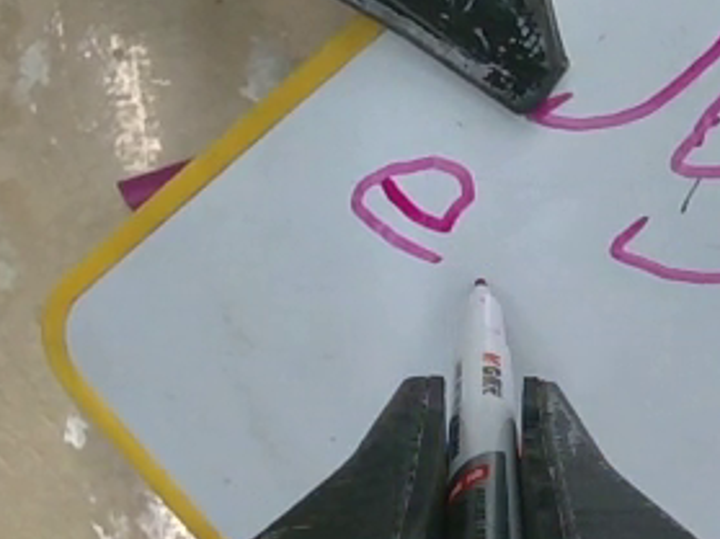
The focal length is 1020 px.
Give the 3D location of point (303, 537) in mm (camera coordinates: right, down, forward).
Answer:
(-5, 23, 87)

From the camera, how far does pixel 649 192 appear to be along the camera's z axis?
7.36 inches

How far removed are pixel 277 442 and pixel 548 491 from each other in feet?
0.444

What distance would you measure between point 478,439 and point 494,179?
0.257 ft

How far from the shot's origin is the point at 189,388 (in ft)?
0.760

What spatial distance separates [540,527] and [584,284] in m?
0.108

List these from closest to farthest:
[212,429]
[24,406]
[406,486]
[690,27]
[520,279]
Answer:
[406,486]
[690,27]
[520,279]
[212,429]
[24,406]

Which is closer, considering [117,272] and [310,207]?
[310,207]

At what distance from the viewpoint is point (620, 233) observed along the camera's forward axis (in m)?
0.190

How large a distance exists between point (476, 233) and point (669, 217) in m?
0.038

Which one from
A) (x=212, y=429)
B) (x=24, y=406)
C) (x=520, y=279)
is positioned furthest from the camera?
(x=24, y=406)

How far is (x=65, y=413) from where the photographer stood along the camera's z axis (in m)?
0.301

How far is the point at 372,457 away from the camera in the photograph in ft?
0.356

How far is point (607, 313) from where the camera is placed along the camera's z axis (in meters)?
0.193

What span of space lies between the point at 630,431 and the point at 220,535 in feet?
0.324

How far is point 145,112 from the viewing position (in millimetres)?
309

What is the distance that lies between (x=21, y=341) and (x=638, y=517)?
0.245 metres

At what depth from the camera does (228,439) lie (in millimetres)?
231

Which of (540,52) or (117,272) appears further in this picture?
(117,272)

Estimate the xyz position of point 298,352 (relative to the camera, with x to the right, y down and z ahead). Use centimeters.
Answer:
(-1.3, 1.8, 22.0)

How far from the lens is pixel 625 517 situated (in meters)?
0.091

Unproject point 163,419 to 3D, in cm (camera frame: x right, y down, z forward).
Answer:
(-4.3, 3.4, 23.6)

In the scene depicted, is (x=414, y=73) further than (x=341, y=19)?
No
